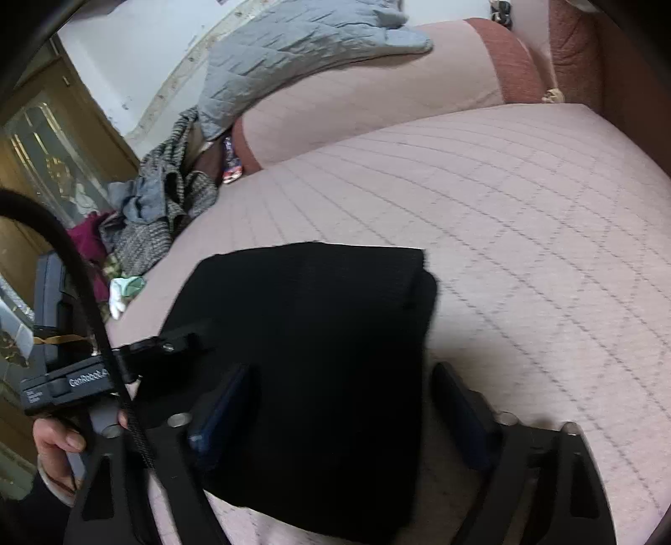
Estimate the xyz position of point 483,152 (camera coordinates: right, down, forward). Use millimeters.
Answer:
(157, -152, 212)

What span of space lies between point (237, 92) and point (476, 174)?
0.630 metres

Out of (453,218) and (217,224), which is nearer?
(453,218)

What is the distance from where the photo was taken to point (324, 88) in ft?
1.394

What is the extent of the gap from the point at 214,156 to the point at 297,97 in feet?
1.073

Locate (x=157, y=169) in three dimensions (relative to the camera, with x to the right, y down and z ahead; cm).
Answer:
(-50.0, -35.2, 53.7)

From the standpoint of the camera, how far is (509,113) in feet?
0.853

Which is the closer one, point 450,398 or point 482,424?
point 482,424

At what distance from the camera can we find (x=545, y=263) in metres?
0.114

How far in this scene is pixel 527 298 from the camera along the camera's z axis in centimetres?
10.9

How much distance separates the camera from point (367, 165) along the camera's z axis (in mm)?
305

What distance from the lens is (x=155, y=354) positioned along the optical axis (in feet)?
0.405

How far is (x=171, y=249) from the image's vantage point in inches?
20.33

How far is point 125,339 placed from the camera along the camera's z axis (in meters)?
0.323

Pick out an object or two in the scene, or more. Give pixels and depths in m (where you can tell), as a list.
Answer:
- grey quilted blanket (302, 46)
- pink bolster (377, 113): 0.422 m

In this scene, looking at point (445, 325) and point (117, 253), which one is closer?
point (445, 325)

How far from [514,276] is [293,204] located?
0.277 meters

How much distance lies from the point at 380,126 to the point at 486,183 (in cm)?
36.1
